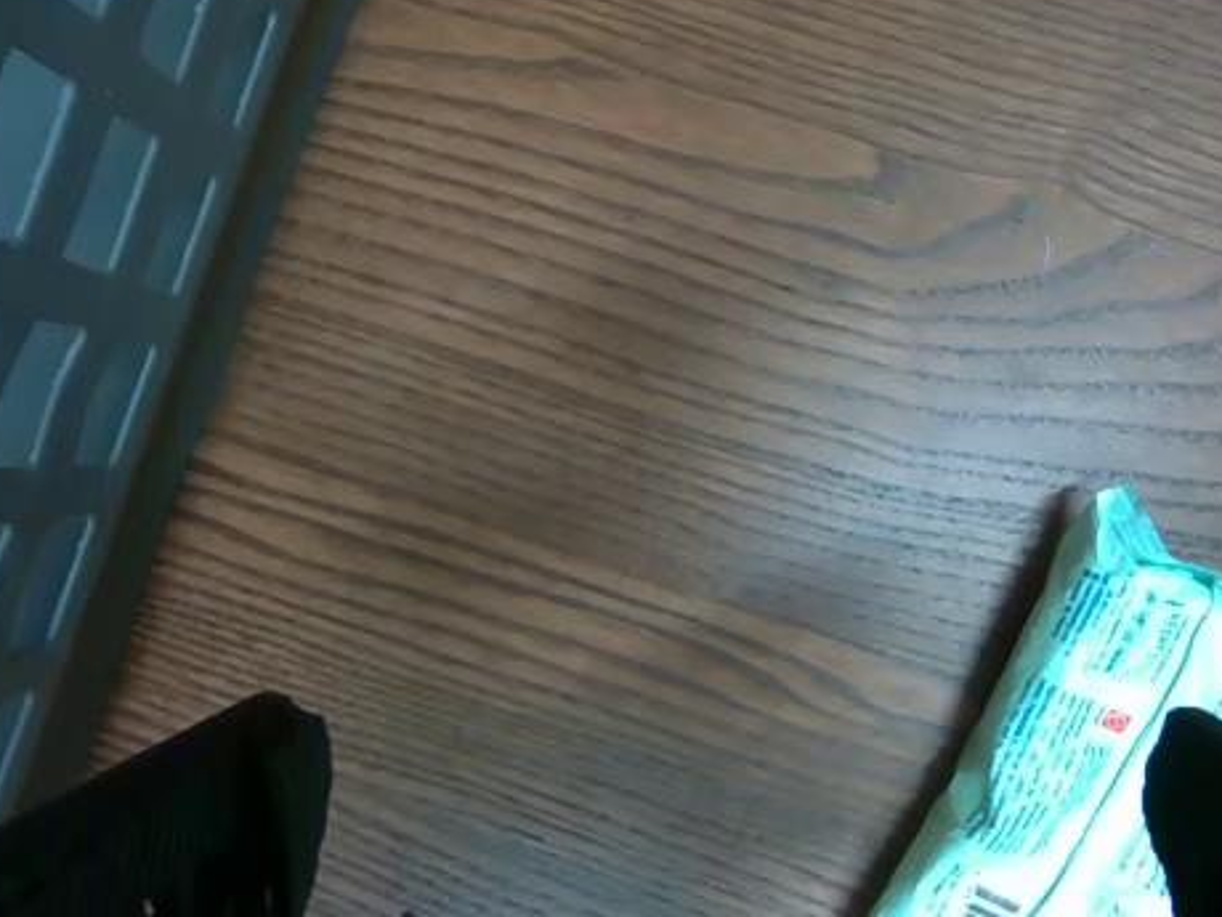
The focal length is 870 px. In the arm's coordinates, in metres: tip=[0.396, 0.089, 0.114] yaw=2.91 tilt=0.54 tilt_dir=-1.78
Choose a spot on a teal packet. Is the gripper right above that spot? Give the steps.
Teal packet: at (1154, 636)
Where the gripper would land: (730, 618)
Gap right in the image: about 0.090 m
Gap up in the image: about 0.000 m
Image right, in the arm's axes = (cos(yaw), sin(yaw)) = (cos(2.91), sin(2.91)) = (-0.973, 0.230)
Image up, in the arm's axes = (-sin(yaw), cos(yaw)) = (-0.230, -0.973)
Move = gap right * image right + gap up * image up = 0.090 * (-0.973, 0.230) + 0.000 * (-0.230, -0.973) = (-0.088, 0.021) m
Goal = tip + move = (0.396, 0.089) + (-0.088, 0.021) = (0.308, 0.110) m
Distance to move = sqrt((-0.088)^2 + 0.021^2) = 0.090 m
Lined up (within 0.02 m)? 0.090 >= 0.02, so no
